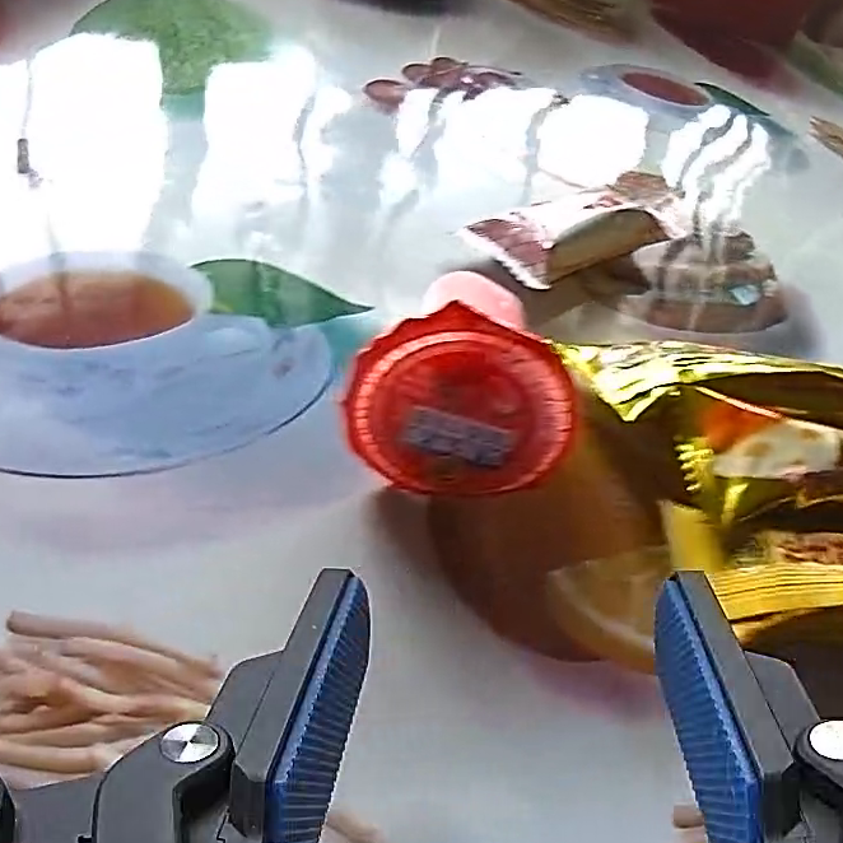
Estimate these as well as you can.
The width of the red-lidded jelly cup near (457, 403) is 47 millimeters.
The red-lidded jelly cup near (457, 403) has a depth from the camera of 155 millimeters.
